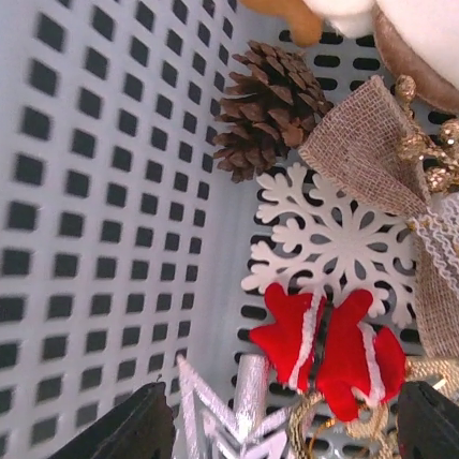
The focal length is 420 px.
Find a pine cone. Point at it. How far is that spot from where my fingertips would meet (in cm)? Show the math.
Where the fingertips would meet: at (285, 404), depth ≈ 9.6 cm
Pine cone: at (268, 107), depth ≈ 13.8 cm
Forward = object depth - fingertip depth = 13.8 - 9.6 = 4.2 cm
Right of the fingertips ≈ -0.4 cm
Down from the fingertips ≈ -8.3 cm
Straight-line distance = sqrt(forward^2 + right^2 + down^2) = sqrt(4.2^2 + (-0.4)^2 + (-8.3)^2) = 9.3 cm
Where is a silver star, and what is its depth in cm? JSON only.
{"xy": [230, 456], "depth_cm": 14.2}
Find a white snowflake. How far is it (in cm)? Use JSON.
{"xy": [337, 241], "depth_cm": 16.1}
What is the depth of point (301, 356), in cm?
15.3
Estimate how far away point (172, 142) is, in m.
0.136
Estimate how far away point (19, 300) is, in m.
0.094
